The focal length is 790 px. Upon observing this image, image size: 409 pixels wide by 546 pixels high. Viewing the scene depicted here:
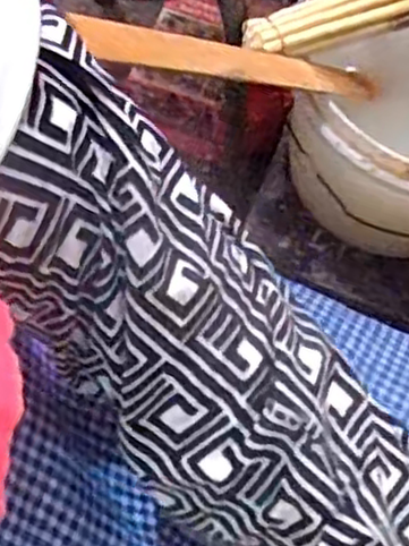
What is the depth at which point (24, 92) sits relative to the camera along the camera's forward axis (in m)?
0.225

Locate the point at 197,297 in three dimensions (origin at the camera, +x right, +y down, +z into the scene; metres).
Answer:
(-0.003, 0.008, 0.276)

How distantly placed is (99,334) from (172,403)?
0.036 m

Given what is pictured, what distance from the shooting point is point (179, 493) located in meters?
0.310

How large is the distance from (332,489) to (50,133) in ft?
0.523

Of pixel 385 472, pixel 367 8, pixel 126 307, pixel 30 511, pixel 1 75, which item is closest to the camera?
pixel 1 75

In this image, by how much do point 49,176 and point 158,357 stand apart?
0.077m

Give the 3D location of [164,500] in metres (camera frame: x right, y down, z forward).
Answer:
(-0.015, 0.083, 0.315)

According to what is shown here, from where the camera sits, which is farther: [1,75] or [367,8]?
[367,8]

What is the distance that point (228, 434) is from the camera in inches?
11.53

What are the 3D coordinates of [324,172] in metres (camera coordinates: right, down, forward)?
(0.109, -0.092, 0.728)

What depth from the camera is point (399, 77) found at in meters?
0.732

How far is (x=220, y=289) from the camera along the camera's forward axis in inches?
11.09

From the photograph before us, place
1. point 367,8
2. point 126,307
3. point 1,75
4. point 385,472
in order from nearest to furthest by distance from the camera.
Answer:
point 1,75
point 126,307
point 385,472
point 367,8

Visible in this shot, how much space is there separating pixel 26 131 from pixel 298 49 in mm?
420

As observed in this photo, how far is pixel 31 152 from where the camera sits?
23.2 cm

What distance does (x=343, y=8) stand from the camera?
24.11 inches

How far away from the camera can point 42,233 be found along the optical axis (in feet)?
0.815

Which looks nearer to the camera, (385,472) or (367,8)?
(385,472)

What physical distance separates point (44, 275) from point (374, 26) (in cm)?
44.7

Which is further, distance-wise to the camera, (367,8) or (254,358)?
(367,8)

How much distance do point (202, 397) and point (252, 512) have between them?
0.049 metres

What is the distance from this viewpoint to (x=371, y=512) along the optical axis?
0.300 m
